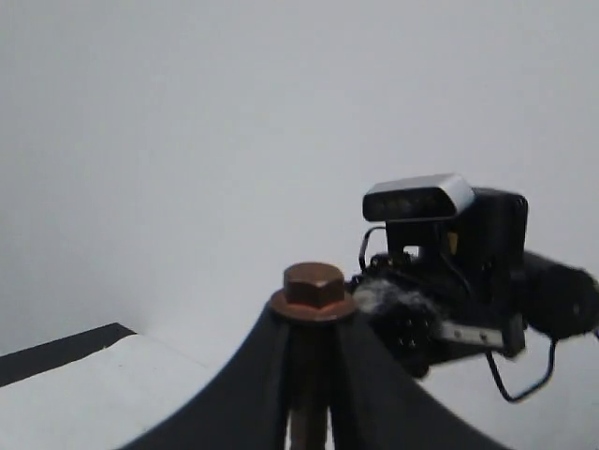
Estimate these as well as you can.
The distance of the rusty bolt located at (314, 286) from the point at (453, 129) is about 54 centimeters.
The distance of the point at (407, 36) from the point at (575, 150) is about 25 centimeters.
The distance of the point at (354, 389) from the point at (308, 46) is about 64 centimeters.
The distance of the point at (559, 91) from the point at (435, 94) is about 14 centimeters.
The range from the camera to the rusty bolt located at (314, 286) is 10 centimeters.
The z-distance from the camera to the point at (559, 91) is 54 centimeters.
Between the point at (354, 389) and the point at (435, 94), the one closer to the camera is the point at (354, 389).
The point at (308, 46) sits 67 centimeters from the camera.
